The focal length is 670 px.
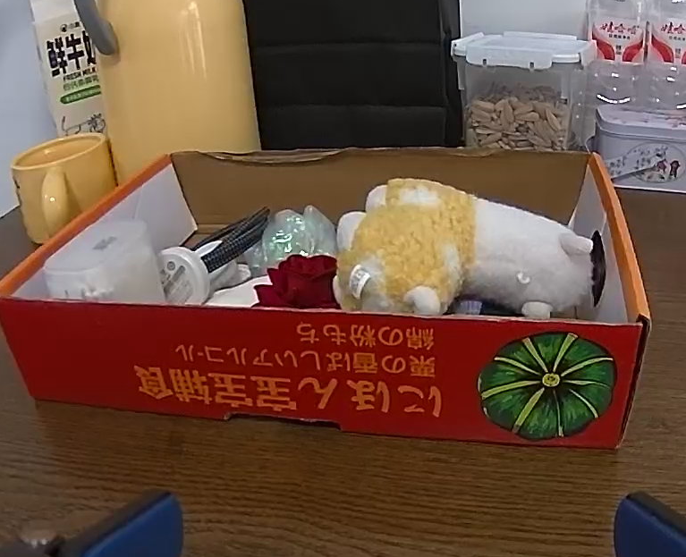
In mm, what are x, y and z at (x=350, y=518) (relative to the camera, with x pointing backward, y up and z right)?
(-266, -100, 2)

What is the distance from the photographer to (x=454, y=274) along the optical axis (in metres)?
0.287

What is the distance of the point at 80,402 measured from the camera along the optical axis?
0.351 metres

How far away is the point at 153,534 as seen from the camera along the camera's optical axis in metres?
0.115

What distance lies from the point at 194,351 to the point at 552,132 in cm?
40.0

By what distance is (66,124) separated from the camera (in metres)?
0.656

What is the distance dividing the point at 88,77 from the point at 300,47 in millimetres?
226

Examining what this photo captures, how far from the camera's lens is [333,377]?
0.298 meters

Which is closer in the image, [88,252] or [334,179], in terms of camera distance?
[88,252]

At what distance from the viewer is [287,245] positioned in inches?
16.04

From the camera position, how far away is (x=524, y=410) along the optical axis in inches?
11.11

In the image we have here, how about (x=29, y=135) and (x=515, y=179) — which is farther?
(x=29, y=135)

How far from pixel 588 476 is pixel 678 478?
43mm

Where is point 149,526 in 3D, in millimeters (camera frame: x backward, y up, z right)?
(-115, -45, -37)

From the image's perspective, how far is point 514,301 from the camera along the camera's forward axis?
0.324 metres

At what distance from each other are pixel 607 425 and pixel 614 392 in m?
0.020

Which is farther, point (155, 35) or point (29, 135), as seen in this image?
point (29, 135)
